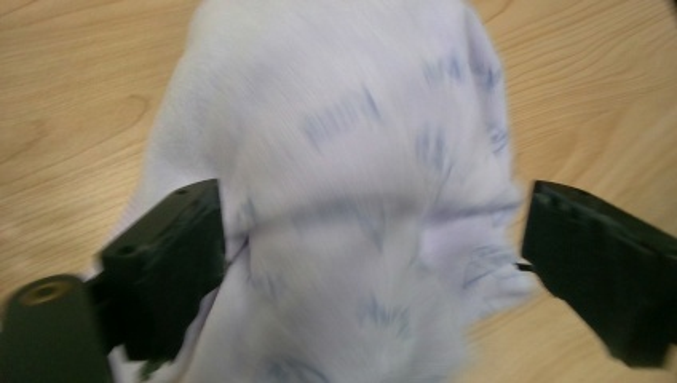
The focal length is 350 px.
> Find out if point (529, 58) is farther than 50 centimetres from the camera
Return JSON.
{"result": false}
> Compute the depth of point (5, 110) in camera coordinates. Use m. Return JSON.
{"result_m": 0.144}
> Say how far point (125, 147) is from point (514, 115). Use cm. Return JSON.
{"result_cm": 21.6}
